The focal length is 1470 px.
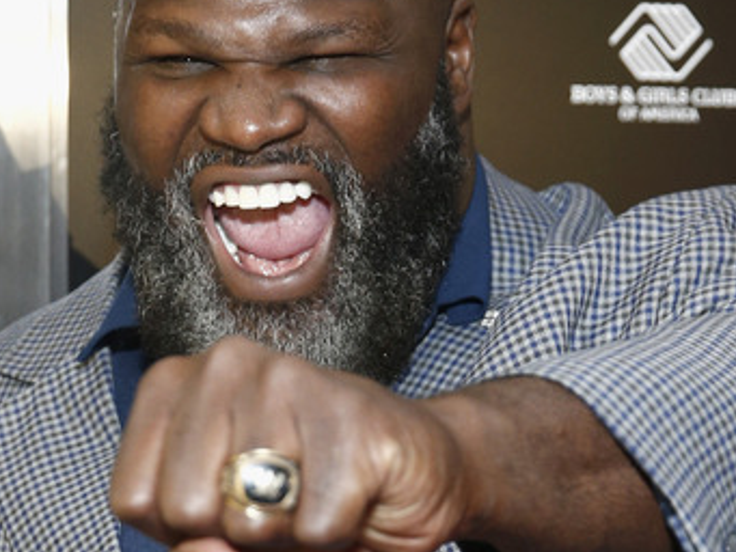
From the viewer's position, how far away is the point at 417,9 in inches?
40.0

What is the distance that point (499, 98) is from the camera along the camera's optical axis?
5.31ft

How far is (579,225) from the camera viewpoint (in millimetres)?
1067

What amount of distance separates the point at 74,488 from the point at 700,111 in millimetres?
952

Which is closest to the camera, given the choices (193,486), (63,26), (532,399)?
(193,486)

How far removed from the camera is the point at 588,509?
21.3 inches

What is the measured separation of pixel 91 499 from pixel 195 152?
0.81ft

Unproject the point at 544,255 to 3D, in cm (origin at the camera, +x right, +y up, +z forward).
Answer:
(12, 1, 101)

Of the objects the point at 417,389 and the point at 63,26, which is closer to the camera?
the point at 417,389

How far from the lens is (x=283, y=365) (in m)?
0.44

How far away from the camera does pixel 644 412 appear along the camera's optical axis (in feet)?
1.83

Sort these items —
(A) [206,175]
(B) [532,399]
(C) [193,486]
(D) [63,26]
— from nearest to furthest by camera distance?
(C) [193,486], (B) [532,399], (A) [206,175], (D) [63,26]

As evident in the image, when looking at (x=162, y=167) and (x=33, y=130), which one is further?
(x=33, y=130)

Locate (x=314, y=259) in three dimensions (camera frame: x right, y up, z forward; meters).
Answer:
(-0.04, 0.01, 1.01)

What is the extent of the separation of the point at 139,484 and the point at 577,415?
19 cm

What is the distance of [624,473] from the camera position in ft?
1.83

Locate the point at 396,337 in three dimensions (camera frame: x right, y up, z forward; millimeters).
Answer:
(19, -42, 1003)

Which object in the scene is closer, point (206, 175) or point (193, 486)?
point (193, 486)

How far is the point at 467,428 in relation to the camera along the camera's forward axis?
497mm

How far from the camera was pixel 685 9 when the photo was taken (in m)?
1.67

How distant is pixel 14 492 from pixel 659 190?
912 mm

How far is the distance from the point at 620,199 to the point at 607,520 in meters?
1.16

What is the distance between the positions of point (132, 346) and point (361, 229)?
0.76 feet
